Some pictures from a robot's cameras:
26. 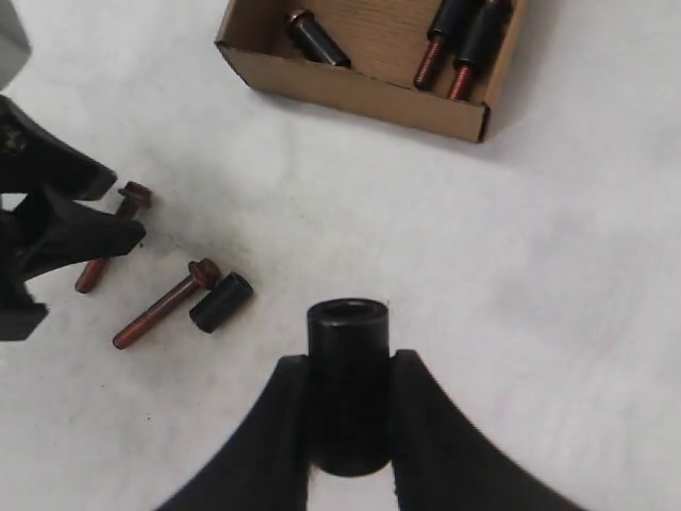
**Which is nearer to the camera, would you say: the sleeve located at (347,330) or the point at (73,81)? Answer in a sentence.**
It looks like the sleeve located at (347,330) is nearer.

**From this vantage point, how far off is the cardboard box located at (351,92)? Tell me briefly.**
Estimated at 29.2 centimeters.

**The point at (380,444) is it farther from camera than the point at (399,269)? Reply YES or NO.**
NO

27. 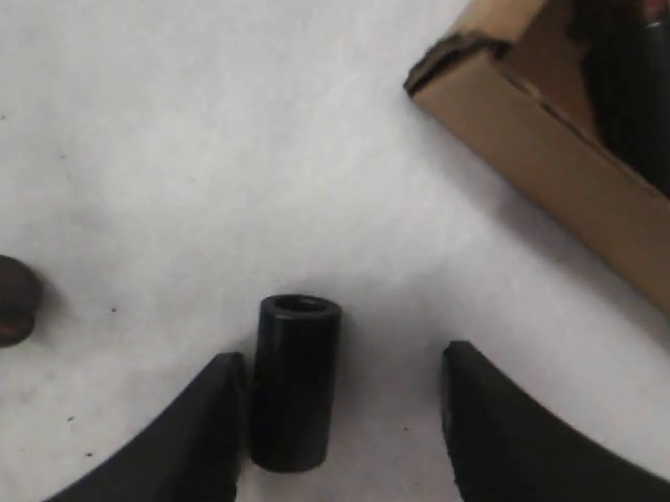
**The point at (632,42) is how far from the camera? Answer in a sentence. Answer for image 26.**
That's 29.9 centimeters.

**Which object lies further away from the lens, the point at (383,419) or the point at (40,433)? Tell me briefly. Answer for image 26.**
The point at (40,433), by depth.

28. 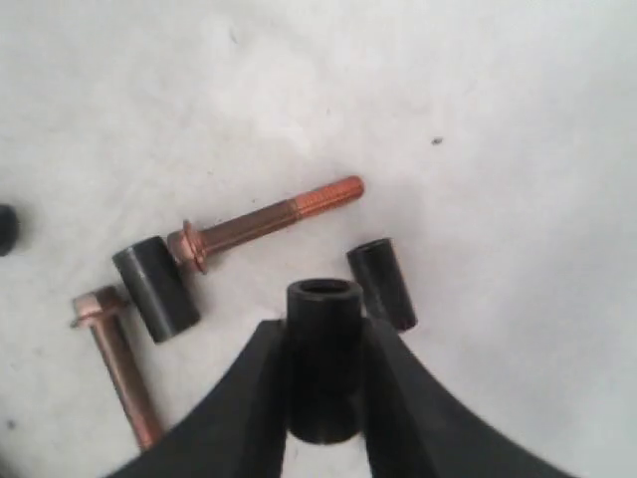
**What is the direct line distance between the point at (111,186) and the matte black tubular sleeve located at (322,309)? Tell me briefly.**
~10.7 centimeters

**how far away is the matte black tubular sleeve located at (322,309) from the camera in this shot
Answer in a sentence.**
The depth is 10.3 centimeters.

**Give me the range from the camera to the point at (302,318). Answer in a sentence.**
The depth is 10.5 centimeters.

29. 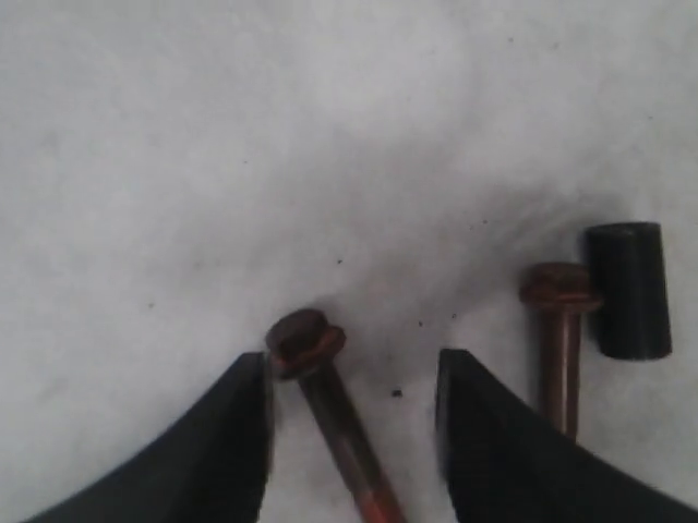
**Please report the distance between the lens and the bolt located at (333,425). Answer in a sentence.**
It's roughly 13.8 centimeters from the lens.

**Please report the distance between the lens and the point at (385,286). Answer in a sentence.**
Its depth is about 15.4 centimeters.

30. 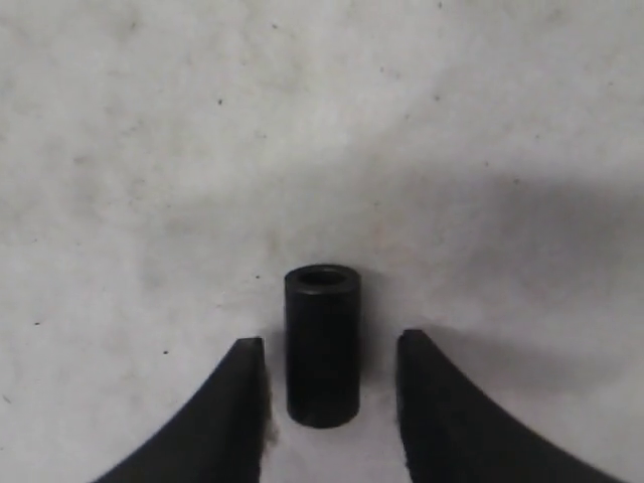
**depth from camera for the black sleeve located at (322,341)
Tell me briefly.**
Looks like 10.1 centimeters.

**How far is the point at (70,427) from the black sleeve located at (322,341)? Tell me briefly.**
Around 8.6 centimeters.

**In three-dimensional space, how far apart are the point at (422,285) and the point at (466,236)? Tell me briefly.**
roughly 1.5 centimeters

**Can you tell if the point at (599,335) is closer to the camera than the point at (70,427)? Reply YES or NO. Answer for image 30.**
YES

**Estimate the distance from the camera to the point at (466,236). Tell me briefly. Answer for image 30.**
Looks like 11.2 centimeters.

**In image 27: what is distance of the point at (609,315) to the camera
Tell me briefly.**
11.7 centimeters from the camera.

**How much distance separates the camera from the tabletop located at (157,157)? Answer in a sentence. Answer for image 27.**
The tabletop located at (157,157) sits about 10.8 centimeters away.

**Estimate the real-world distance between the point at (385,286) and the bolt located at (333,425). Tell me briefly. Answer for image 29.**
4.1 centimeters or so.

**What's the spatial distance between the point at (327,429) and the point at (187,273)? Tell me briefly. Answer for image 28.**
Straight line: 9.2 centimeters.

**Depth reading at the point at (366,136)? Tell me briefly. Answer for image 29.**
Estimated at 15.2 centimeters.

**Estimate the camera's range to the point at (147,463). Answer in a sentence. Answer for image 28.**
I'd estimate 6.4 centimeters.

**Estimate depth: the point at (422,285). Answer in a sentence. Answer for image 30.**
I'd estimate 11.6 centimeters.

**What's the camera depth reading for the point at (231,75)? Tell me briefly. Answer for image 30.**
10.9 centimeters, roughly.

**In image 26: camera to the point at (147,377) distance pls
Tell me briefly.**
Looks like 32.2 centimeters.

